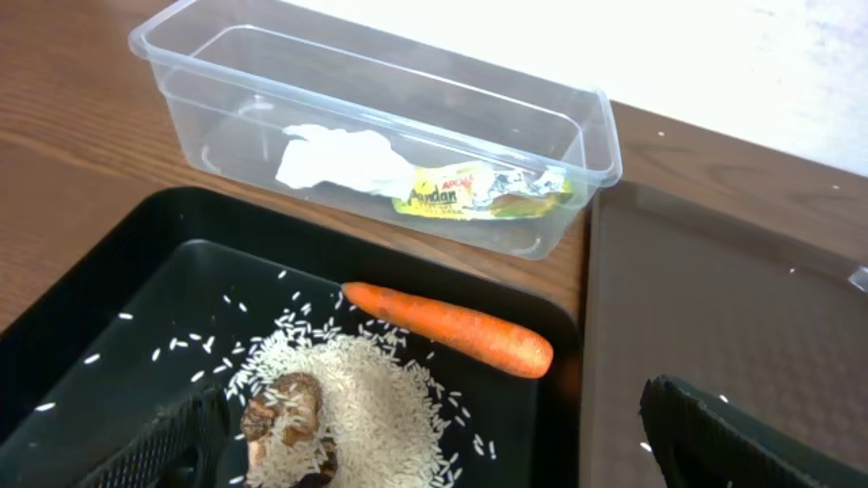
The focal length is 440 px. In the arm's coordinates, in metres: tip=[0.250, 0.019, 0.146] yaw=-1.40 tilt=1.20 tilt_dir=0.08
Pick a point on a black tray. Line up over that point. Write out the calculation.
Black tray: pixel (200, 246)
Where the gripper would land: below the image
Offset right in the image ~ -0.126 m
Offset up in the image ~ 0.157 m
Image right, in the arm's axes = (cos(yaw), sin(yaw)) = (cos(-1.40), sin(-1.40)) = (0.170, -0.985)
Image up, in the arm's axes = (-sin(yaw), cos(yaw)) = (0.985, 0.170)
Move = offset right * image right + offset up * image up = -0.126 * (0.170, -0.985) + 0.157 * (0.985, 0.170) = (0.133, 0.151) m
New position = tip + move = (0.250, 0.019) + (0.133, 0.151) = (0.383, 0.170) m
Length of the move = sqrt(0.133**2 + 0.151**2) = 0.201 m
Lined up before the move (within 0.02 m)? 0.201 >= 0.02, so no
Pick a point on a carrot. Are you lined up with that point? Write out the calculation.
Carrot: pixel (495, 340)
Where the gripper would land: below the image
Offset right in the image ~ 0.066 m
Offset up in the image ~ 0.096 m
Image right, in the arm's axes = (cos(yaw), sin(yaw)) = (cos(-1.40), sin(-1.40)) = (0.170, -0.985)
Image up, in the arm's axes = (-sin(yaw), cos(yaw)) = (0.985, 0.170)
Move = offset right * image right + offset up * image up = 0.066 * (0.170, -0.985) + 0.096 * (0.985, 0.170) = (0.106, -0.049) m
New position = tip + move = (0.250, 0.019) + (0.106, -0.049) = (0.356, -0.030) m
Length of the move = sqrt(0.106**2 + (-0.049)**2) = 0.117 m
Lined up (within 0.02 m)? 0.117 >= 0.02, so no
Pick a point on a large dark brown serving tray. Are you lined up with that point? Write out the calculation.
Large dark brown serving tray: pixel (727, 307)
Where the gripper would land: below the image
Offset right in the image ~ 0.284 m
Offset up in the image ~ 0.168 m
Image right, in the arm's axes = (cos(yaw), sin(yaw)) = (cos(-1.40), sin(-1.40)) = (0.170, -0.985)
Image up, in the arm's axes = (-sin(yaw), cos(yaw)) = (0.985, 0.170)
Move = offset right * image right + offset up * image up = 0.284 * (0.170, -0.985) + 0.168 * (0.985, 0.170) = (0.214, -0.251) m
New position = tip + move = (0.250, 0.019) + (0.214, -0.251) = (0.464, -0.232) m
Length of the move = sqrt(0.214**2 + (-0.251)**2) = 0.330 m
Lined up (within 0.02 m)? 0.330 >= 0.02, so no
